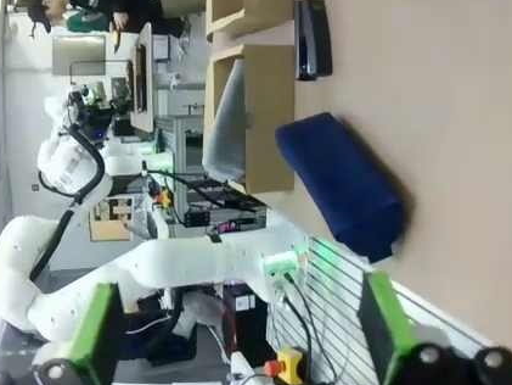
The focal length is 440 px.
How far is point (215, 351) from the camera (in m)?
3.943
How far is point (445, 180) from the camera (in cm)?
38.7
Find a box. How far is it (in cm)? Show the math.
Position in the image: (269, 66)
Edges: (248, 193), (250, 45)
Span in pixels = sqrt((250 - 248)^2 + (193 - 45)^2) = 148 px
True span ≈ 23.3 cm
Distance = focal length * true span / span in pixels = 440 * 23.3 / 148 = 69.3 cm
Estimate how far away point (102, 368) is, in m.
0.113
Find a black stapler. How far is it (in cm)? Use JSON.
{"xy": [311, 29], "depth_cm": 56.9}
